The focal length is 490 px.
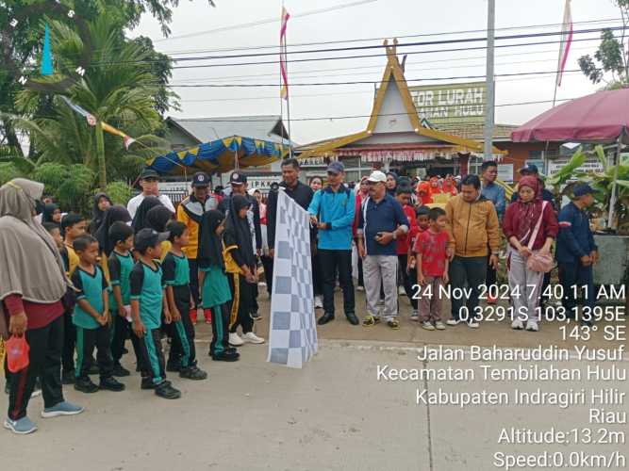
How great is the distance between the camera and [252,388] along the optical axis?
158 inches

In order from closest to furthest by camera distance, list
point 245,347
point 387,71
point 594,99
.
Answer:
1. point 245,347
2. point 594,99
3. point 387,71

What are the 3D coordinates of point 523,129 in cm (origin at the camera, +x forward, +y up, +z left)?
(688, 150, -297)

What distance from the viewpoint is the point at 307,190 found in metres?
6.09

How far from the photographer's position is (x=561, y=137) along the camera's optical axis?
6.37 metres

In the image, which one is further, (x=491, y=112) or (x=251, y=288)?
(x=491, y=112)

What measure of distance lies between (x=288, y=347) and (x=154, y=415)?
1.12m

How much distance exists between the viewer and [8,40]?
18.6 m

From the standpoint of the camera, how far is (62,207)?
12.2 meters

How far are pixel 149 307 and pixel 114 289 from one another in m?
0.42

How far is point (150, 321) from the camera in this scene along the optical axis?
151 inches

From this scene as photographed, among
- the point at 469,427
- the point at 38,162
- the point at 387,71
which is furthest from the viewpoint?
the point at 387,71

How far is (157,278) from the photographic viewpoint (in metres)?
3.91

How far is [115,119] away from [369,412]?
41.5ft

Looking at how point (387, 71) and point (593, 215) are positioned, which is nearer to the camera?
point (593, 215)

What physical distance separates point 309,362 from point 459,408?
4.85 ft

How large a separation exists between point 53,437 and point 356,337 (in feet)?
9.59

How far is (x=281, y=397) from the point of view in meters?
3.86

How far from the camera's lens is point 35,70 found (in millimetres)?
17188

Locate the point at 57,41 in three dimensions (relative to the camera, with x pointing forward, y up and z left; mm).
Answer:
(13641, 5443, 7205)

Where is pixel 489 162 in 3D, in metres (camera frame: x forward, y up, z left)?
(6.41, 0.96, -2.32)

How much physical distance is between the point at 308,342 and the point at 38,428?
7.00 feet

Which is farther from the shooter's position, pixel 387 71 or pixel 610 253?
pixel 387 71
